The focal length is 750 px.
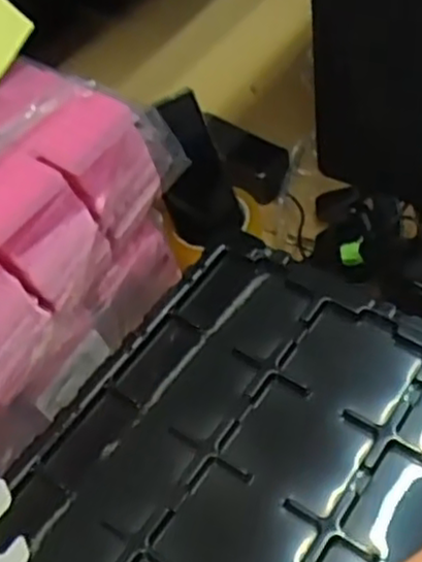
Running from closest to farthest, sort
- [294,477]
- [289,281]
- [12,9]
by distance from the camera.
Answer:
1. [12,9]
2. [294,477]
3. [289,281]

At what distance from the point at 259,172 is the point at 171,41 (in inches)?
25.37

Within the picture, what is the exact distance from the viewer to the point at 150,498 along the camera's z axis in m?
0.565

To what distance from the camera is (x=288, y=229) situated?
2.730 ft

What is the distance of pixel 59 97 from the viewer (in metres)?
0.614

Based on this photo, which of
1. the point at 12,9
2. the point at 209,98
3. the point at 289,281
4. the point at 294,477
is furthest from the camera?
the point at 209,98

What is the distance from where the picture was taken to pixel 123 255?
0.686 m

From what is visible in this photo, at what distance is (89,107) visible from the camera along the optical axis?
1.993ft

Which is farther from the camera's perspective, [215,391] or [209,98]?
[209,98]

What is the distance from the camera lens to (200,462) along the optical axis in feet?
1.835

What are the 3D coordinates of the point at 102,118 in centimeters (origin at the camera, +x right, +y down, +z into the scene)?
(-8.7, -13.2, 60.3)

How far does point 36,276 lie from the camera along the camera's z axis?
587mm

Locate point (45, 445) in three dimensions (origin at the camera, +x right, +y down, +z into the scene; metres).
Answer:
(-0.125, 0.125, 0.584)

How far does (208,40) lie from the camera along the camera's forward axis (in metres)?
1.372

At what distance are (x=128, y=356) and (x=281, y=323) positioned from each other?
13.1 centimetres

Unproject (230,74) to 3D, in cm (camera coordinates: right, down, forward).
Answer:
(3.9, -40.8, 145.5)

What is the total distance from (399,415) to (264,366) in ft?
0.367

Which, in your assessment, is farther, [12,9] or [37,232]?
[37,232]

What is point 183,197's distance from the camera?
2.652ft

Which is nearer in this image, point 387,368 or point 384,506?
point 384,506

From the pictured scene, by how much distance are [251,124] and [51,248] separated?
0.542 metres

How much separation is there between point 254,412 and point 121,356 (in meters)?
0.120
